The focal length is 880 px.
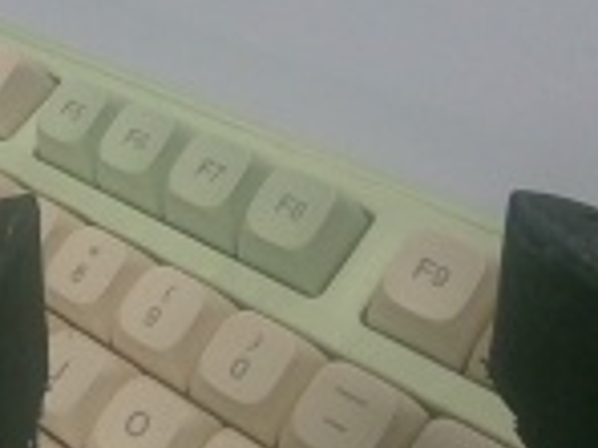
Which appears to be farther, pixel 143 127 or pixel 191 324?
pixel 143 127

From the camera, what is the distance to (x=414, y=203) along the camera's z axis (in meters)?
0.164

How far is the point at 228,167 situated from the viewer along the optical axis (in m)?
0.163

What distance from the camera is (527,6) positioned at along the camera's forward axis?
236 millimetres

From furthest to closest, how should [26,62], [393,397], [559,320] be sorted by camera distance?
[26,62]
[393,397]
[559,320]

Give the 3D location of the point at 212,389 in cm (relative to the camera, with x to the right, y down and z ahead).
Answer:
(-1.4, 2.7, 14.2)

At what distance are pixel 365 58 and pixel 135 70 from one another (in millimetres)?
64

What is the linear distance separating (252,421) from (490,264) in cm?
4.5

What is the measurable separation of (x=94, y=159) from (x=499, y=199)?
8.9 centimetres

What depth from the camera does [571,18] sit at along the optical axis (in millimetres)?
230

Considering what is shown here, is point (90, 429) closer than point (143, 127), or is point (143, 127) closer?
point (90, 429)

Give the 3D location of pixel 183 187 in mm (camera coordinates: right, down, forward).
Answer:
(-22, -7, 164)

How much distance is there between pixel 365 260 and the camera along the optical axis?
6.23 inches

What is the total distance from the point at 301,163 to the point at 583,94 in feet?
0.271

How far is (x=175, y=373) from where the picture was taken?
148 millimetres

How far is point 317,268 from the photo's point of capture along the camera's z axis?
0.155 meters

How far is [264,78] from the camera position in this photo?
236 millimetres

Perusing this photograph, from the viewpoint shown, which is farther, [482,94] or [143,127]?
[482,94]

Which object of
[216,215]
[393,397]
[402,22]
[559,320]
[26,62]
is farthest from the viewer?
[402,22]

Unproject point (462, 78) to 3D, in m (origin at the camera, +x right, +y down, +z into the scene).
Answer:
(0.040, -0.036, 0.224)

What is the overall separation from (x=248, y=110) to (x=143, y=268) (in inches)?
3.21

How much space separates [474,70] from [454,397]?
109 mm

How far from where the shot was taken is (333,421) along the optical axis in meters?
0.135
